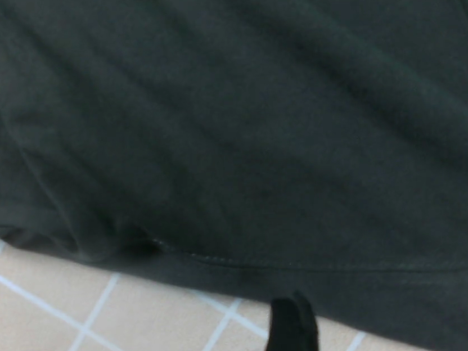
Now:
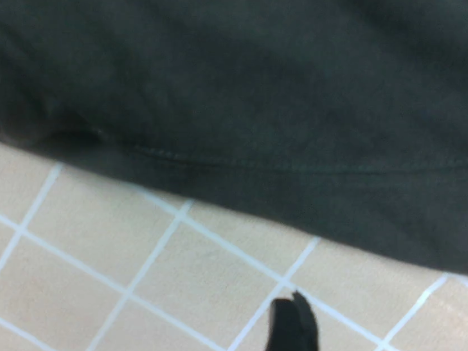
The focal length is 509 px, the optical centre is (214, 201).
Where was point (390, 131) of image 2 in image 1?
[425, 232]
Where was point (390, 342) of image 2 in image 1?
out of view
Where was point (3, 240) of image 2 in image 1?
[67, 339]
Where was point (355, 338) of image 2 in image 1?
out of view
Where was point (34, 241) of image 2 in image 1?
[95, 339]
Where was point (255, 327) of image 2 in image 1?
out of view
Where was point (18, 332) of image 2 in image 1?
out of view
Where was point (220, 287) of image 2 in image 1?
out of view
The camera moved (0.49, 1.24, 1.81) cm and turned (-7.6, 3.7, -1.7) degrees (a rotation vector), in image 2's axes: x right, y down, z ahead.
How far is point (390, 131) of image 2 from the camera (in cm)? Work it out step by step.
Same point in image 1: (425, 232)
Lens distortion: small
Corrected for the turn = (425, 232) rotated by (7.6, -3.7, 1.7) degrees = (387, 170)
Parallax in y = 170 − 131 = 39 px
Pixels from centre = 170 − 201 = -31 px
Depth = (focal length × move down − pixels from centre × move ahead) / parallax = (509 × 1.24 − (-31) × 1.81) / 39 = (631.16 − (-56.11)) / 39 = 687.27 / 39 = 17.6 cm
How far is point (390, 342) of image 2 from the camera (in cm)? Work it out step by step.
Same point in image 1: out of view, so can't triangulate
Depth ≈ 20.4 cm
